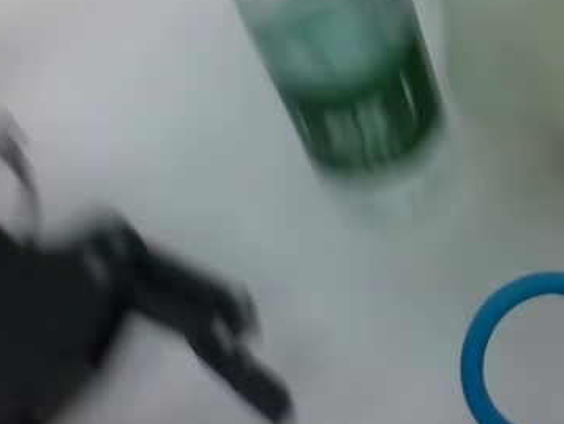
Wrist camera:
How far does the camera sit from the point at (46, 60) (cm)?
=> Roughly 50.0 centimetres from the viewpoint.
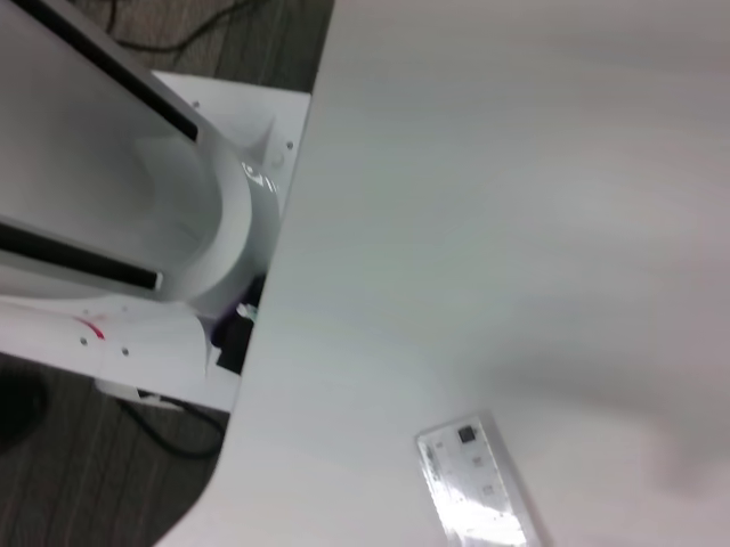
How far does the camera sit from the ruler near (479, 480) (cm)?
=> Roughly 24.6 centimetres from the viewpoint.
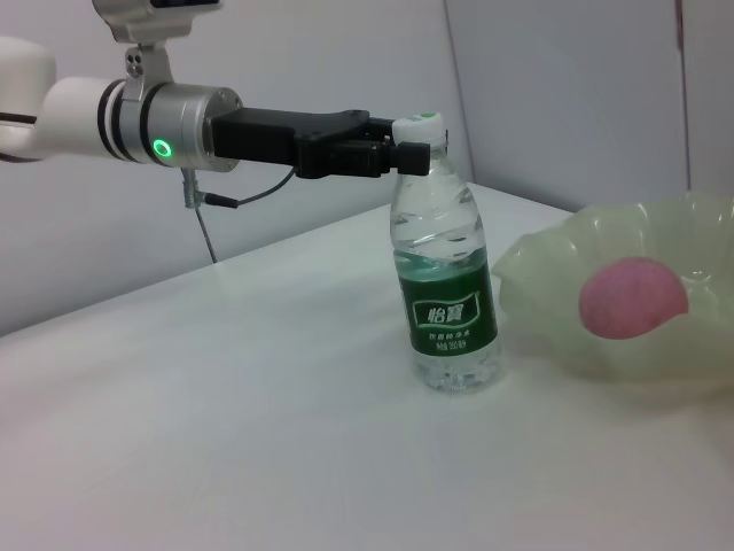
How far does the camera sit from the pale green plate near (551, 299) (cm)?
=> Roughly 52.3 centimetres from the viewpoint.
